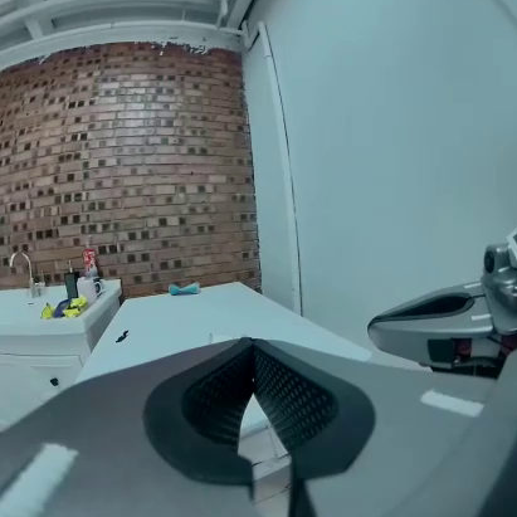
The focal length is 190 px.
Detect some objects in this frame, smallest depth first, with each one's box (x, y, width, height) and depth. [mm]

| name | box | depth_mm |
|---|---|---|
| white mug | [78, 278, 26, 26] | 705 |
| red bottle | [83, 247, 15, 31] | 787 |

